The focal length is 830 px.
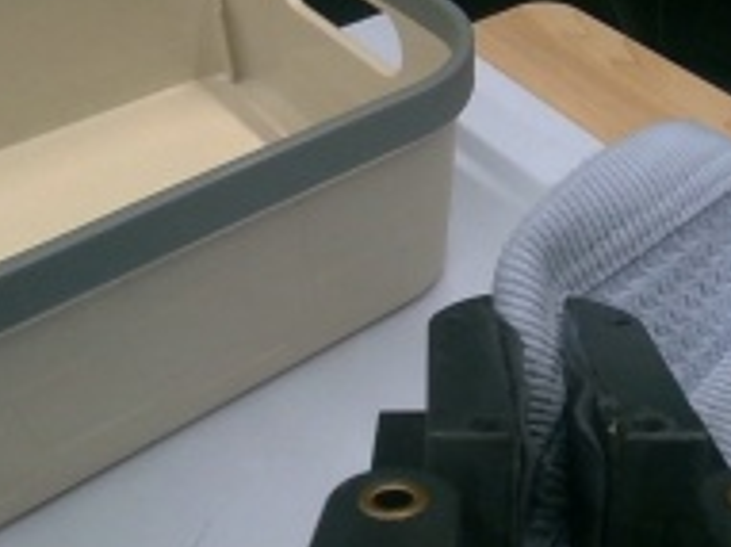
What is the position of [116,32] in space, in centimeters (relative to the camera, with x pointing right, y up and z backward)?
(-10.2, 10.0, -36.5)

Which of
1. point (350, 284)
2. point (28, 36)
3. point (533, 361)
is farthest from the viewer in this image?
point (28, 36)

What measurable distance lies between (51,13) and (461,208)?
0.583 feet

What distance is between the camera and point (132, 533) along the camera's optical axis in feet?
0.770

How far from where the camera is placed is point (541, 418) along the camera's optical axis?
9.6cm

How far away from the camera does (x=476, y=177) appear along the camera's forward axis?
1.101 ft

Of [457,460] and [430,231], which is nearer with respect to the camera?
[457,460]

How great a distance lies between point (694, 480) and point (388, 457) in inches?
1.21

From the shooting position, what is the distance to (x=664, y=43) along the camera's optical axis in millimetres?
1356

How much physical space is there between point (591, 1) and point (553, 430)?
1.387m

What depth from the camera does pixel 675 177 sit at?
132 mm

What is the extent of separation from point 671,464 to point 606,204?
0.207 feet

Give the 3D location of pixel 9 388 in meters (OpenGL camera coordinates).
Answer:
(-0.083, -0.027, -0.205)

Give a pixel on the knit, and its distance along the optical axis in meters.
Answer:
(717, 288), 0.120 meters

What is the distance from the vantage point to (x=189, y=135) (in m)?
0.368

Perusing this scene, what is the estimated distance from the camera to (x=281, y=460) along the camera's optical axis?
247 mm

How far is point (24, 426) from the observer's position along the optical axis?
0.216m
